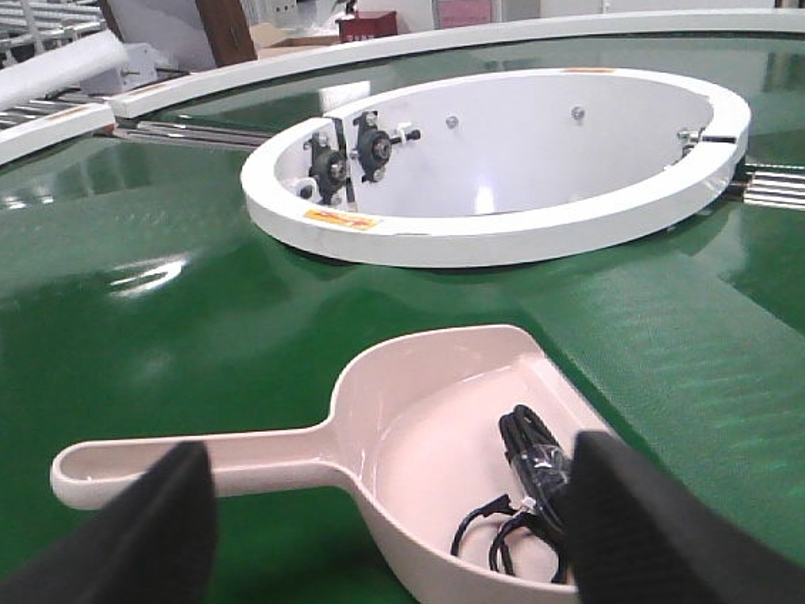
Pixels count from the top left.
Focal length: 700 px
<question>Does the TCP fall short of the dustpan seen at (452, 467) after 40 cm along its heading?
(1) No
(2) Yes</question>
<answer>1</answer>
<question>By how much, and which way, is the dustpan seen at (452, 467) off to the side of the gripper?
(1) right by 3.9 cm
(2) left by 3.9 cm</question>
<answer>1</answer>
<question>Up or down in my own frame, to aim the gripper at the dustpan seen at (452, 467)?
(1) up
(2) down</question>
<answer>2</answer>
